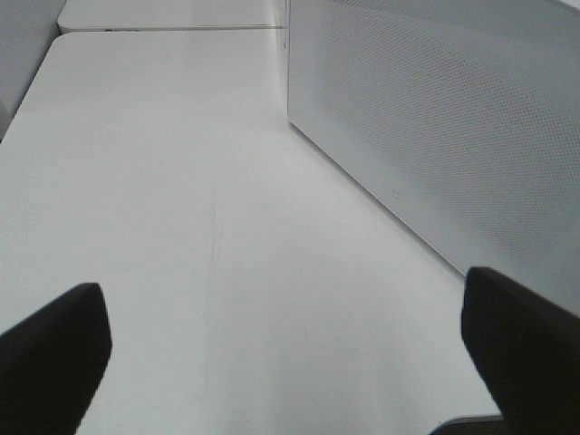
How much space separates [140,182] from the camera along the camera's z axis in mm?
498

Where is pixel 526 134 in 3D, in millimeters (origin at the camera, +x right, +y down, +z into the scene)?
(159, -42, 303)

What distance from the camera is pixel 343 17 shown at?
0.399 metres

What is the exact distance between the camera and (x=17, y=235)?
1.482 feet

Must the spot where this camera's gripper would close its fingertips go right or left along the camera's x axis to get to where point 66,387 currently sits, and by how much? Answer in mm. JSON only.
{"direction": "left", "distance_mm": 49}

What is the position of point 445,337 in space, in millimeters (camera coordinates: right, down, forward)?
(134, 119, 384)

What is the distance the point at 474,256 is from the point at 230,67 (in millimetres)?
424

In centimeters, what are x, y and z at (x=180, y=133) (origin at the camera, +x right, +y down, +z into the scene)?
(-13.2, -7.9, 55.1)

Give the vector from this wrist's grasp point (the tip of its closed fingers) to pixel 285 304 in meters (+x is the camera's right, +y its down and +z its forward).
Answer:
(-0.003, 0.065, 0.281)

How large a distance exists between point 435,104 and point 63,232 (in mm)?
372

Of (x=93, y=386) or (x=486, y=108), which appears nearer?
(x=93, y=386)

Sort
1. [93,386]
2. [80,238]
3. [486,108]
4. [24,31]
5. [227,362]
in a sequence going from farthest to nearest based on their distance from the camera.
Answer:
[24,31], [80,238], [227,362], [486,108], [93,386]

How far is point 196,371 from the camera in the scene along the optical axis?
0.365 meters

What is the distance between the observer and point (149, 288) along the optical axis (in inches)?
16.27

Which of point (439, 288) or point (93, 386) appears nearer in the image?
point (93, 386)

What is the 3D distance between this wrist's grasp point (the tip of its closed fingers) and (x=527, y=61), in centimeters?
24.8

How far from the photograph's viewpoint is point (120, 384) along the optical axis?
0.358 meters

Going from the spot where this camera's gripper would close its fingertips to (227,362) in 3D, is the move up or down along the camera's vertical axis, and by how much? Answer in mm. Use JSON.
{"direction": "down", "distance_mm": 104}

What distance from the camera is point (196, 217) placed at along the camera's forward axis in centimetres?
46.7

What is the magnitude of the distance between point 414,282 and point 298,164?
18.7 centimetres

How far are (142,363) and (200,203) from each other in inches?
6.78

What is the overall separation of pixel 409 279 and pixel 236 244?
17.0 centimetres

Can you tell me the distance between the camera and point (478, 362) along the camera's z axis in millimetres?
115

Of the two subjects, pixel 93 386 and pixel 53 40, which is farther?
pixel 53 40

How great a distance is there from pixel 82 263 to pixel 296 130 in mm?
283

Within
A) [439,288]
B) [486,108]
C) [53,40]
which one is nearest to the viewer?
[486,108]

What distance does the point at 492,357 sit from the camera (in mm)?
108
